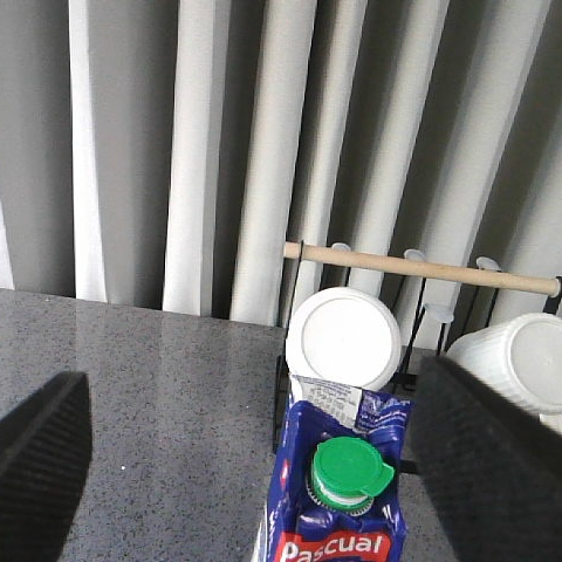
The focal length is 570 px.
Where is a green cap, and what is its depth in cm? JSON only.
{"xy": [351, 474], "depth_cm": 24.7}
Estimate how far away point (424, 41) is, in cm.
51.3
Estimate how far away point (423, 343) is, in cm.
65.8
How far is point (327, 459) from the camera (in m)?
0.255
